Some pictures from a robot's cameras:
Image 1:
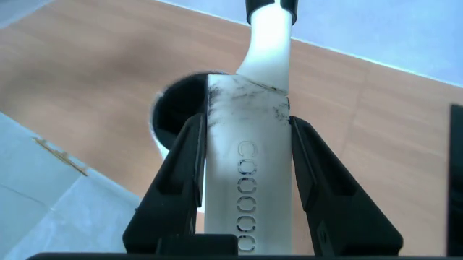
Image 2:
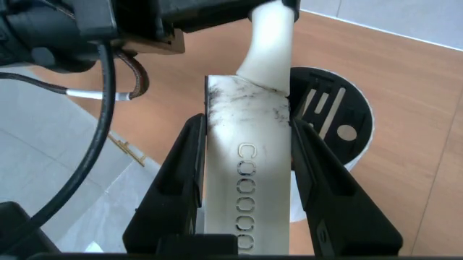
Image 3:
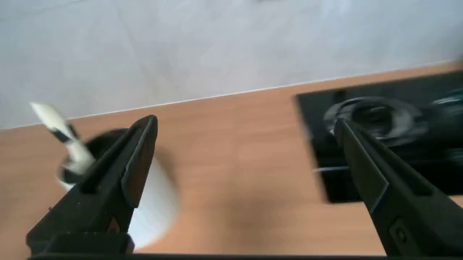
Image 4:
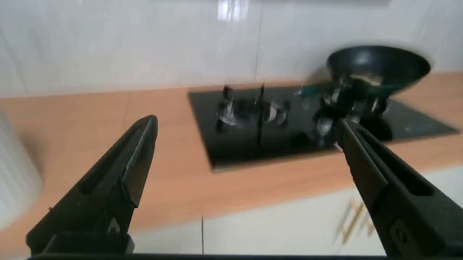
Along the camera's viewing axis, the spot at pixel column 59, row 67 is 657 mm out.
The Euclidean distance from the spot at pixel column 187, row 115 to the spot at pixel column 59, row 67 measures 395 mm.
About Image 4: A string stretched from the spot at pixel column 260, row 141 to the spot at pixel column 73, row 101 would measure 514 mm.
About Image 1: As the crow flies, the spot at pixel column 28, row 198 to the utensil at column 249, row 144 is 1387 mm.
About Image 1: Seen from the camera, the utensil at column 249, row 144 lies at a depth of 122 mm.
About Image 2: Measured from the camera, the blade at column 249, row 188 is 118 mm away.
